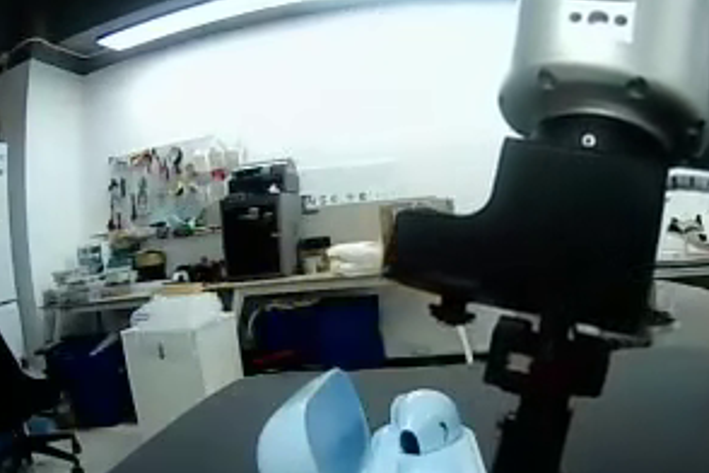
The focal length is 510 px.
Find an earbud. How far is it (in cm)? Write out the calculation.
Pixel: (428, 421)
Opposite edges: (395, 430), (457, 410)
Size in the image = sqrt((457 - 395)**2 + (430 - 410)**2) = 65 px
True size ~ 1.4 cm
Distance = focal length * true size / size in the image = 510 * 1.4 / 65 = 11.0 cm
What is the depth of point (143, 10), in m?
2.48
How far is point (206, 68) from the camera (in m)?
3.01
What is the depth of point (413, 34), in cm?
293.4
